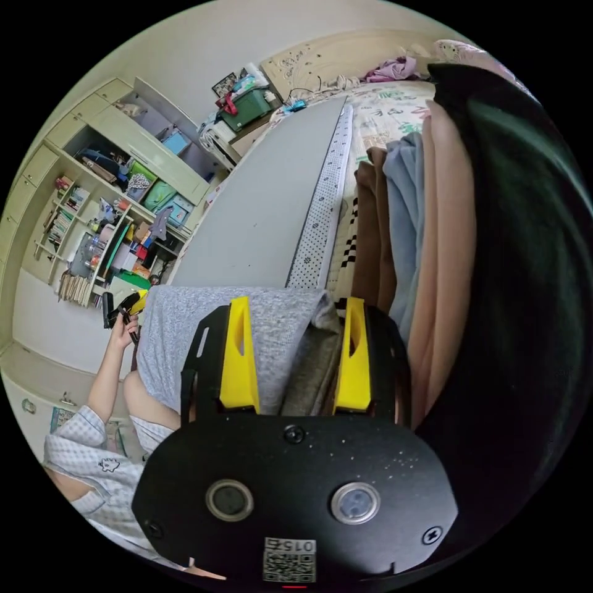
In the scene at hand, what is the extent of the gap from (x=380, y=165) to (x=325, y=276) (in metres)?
0.14

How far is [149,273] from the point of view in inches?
72.71

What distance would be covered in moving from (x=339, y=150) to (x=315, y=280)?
0.36 meters

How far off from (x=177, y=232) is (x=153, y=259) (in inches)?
22.84

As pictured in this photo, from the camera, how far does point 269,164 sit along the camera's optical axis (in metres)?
0.46

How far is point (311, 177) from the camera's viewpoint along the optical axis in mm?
310

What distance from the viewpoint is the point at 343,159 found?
296 millimetres

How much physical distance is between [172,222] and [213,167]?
115.7cm

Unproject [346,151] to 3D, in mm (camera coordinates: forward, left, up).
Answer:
(305, -114, 346)

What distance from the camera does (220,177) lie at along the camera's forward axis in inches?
85.64

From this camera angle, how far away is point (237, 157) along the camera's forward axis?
58.72 inches

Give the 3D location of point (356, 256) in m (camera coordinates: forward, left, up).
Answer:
(0.178, -0.065, 0.049)

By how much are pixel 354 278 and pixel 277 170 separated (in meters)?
0.42

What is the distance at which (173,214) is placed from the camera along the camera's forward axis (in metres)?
1.84

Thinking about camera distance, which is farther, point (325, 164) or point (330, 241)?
point (325, 164)

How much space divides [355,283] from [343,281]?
2.3 centimetres

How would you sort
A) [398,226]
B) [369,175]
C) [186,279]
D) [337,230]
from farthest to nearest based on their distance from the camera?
[186,279]
[337,230]
[369,175]
[398,226]

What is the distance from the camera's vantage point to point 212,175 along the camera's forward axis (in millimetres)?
2194

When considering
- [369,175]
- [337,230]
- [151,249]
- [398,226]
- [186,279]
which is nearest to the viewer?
[398,226]

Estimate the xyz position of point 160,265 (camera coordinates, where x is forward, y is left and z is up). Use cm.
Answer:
(215.3, 205.7, 55.4)

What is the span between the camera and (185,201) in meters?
1.89

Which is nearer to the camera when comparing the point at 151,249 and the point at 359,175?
the point at 359,175

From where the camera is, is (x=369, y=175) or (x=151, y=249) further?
(x=151, y=249)
